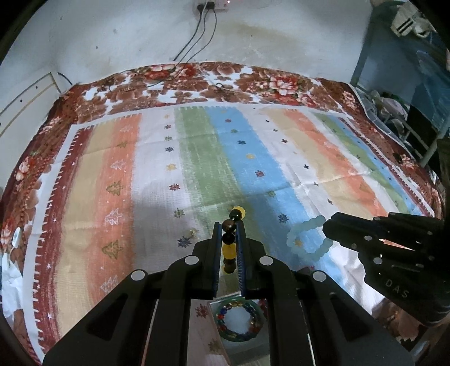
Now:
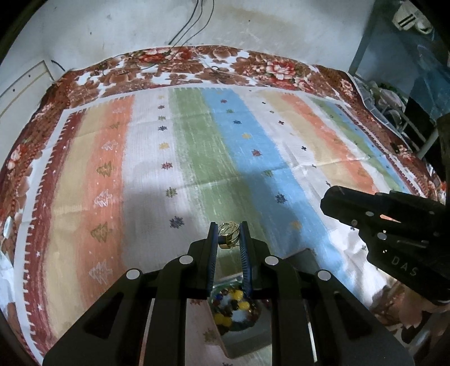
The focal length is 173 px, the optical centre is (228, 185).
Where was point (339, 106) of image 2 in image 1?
[342, 119]
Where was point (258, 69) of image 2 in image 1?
[261, 85]
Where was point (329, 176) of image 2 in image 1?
[331, 194]
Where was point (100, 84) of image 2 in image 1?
[107, 100]
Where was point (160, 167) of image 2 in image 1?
[168, 188]
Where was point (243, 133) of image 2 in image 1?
[247, 153]
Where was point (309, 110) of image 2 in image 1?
[312, 126]
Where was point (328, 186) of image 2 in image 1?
[330, 203]
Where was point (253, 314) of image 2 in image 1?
[255, 326]
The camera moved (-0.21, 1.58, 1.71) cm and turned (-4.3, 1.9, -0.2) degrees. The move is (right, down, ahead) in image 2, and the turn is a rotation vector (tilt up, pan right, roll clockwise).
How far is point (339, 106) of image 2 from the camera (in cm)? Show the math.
In image 1: (342, 119)
Lens distortion: too large to triangulate
Depth ≈ 75.8 cm
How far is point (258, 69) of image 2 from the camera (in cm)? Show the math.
In image 1: (261, 85)
Lens distortion: too large to triangulate
Depth ≈ 72.1 cm
